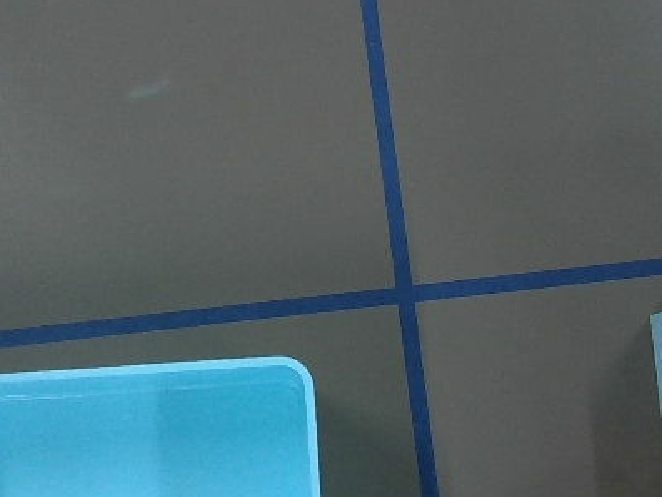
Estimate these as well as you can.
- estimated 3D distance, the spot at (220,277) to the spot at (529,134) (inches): 8
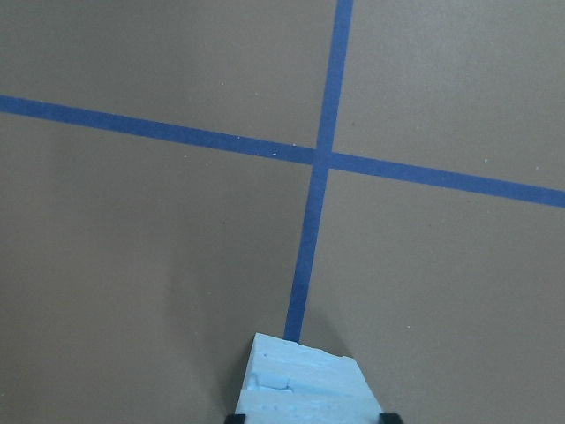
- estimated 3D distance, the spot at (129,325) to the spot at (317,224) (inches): 5
